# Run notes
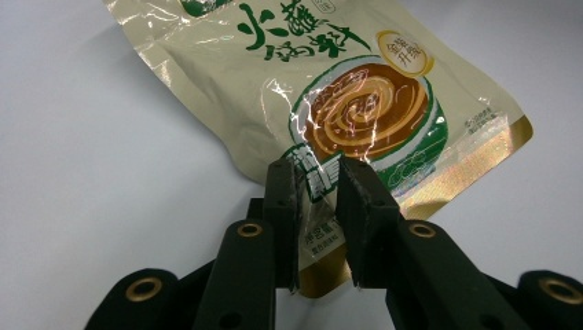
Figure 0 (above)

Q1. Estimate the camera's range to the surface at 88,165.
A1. 5.2 inches

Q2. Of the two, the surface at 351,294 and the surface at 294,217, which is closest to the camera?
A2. the surface at 294,217

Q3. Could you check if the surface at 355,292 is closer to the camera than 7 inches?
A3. yes

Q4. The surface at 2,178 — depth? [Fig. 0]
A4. 5.1 inches

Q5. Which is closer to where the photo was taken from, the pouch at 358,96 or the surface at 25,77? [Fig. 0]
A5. the pouch at 358,96

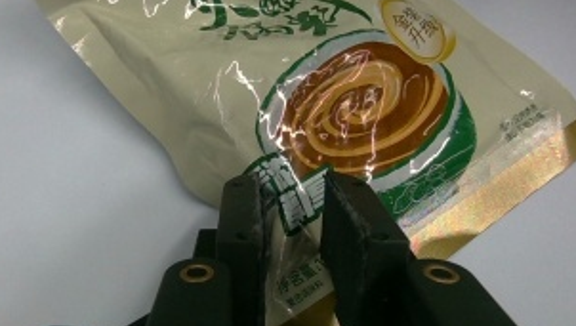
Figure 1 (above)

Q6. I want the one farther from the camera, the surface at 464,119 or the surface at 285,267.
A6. the surface at 464,119

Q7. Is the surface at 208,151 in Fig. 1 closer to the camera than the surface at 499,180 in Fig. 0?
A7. yes

